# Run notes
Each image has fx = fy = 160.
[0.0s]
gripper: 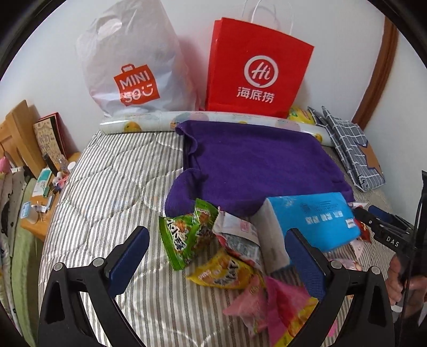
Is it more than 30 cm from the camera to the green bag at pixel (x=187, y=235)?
no

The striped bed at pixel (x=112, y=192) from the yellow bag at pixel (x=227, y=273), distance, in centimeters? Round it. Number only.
21

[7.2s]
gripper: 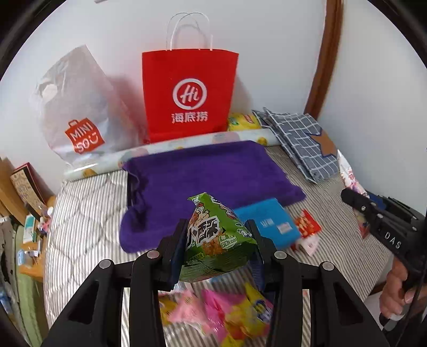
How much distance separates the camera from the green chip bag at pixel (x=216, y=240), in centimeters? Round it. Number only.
8

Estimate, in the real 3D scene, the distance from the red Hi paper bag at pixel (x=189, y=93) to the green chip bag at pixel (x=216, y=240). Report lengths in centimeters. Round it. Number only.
38

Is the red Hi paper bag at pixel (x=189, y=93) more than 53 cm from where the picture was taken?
no

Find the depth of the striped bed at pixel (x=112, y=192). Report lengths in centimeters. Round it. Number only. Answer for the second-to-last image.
23

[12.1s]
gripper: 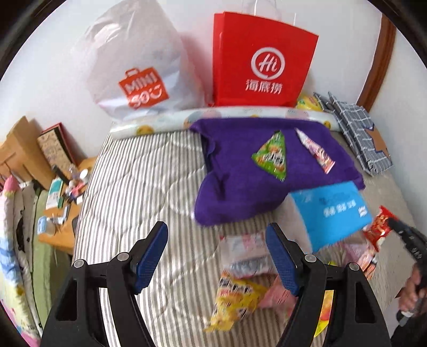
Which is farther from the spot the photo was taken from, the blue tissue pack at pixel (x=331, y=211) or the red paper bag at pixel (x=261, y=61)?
red paper bag

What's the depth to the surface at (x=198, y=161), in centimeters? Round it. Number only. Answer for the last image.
31

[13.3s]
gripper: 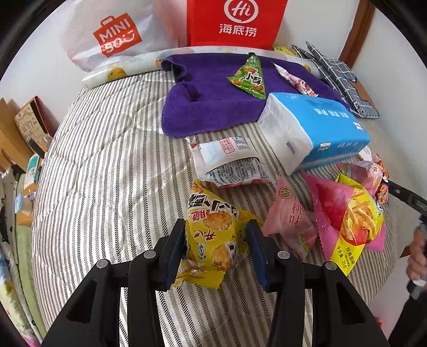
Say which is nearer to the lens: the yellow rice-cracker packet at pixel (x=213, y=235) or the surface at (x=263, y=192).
yellow rice-cracker packet at pixel (x=213, y=235)

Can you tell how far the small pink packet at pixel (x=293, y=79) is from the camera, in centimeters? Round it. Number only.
27

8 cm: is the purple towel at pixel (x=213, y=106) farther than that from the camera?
yes

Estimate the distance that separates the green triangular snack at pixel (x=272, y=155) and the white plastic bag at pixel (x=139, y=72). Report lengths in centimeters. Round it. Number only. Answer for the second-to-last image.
30

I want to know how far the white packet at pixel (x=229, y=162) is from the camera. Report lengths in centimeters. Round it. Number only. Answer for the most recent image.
15

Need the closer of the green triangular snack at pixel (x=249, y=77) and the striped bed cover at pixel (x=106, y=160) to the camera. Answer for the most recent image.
striped bed cover

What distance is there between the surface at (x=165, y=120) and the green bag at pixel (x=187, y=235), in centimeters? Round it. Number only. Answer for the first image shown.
26

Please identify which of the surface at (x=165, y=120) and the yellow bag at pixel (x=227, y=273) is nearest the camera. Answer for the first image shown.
yellow bag at pixel (x=227, y=273)

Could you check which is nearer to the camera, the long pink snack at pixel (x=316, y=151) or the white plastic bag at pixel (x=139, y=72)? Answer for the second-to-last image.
white plastic bag

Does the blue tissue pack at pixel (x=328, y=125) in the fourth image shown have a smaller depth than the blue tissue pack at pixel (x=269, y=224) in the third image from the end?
yes

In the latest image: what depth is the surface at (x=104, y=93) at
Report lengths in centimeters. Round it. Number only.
24

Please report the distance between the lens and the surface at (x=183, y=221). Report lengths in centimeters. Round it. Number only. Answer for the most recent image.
11

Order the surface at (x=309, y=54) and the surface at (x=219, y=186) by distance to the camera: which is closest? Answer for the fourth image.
surface at (x=219, y=186)

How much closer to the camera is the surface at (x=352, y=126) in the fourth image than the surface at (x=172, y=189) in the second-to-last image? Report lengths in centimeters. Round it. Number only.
11

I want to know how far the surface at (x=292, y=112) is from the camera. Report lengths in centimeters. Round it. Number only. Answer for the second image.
66

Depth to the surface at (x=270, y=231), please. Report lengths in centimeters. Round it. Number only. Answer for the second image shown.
23

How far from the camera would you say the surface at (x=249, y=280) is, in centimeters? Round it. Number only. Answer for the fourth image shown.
12

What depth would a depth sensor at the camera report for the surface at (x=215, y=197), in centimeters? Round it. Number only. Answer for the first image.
25

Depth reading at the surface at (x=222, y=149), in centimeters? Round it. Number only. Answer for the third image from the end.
43

